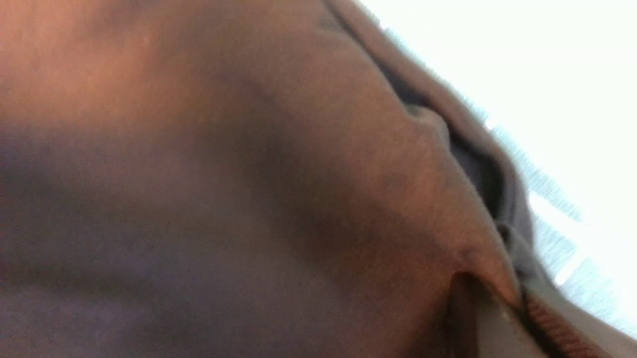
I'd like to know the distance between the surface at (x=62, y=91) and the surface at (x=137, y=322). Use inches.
3.7 inches.
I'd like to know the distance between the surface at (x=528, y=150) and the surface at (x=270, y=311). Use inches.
4.1 inches.
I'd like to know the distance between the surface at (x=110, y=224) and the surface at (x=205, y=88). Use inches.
2.5 inches.
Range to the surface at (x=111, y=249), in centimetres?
17.2 centimetres.
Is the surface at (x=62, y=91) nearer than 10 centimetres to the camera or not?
No.
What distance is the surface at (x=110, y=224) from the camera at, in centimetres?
17.3 centimetres.
